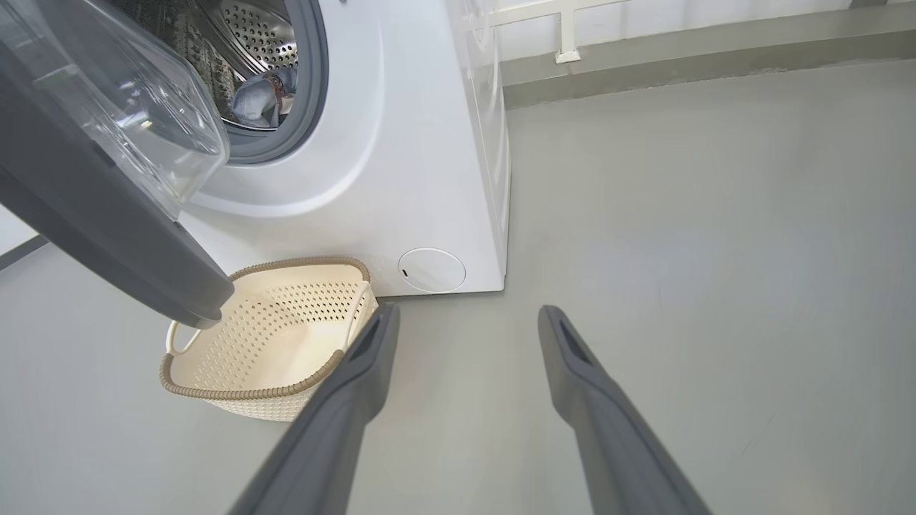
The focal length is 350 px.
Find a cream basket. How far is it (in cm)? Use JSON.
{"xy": [252, 365], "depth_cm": 59.2}
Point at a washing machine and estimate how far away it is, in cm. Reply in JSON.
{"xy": [411, 184], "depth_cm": 43.6}
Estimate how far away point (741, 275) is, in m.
0.501
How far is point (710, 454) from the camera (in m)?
0.357
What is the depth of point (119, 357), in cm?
69.8
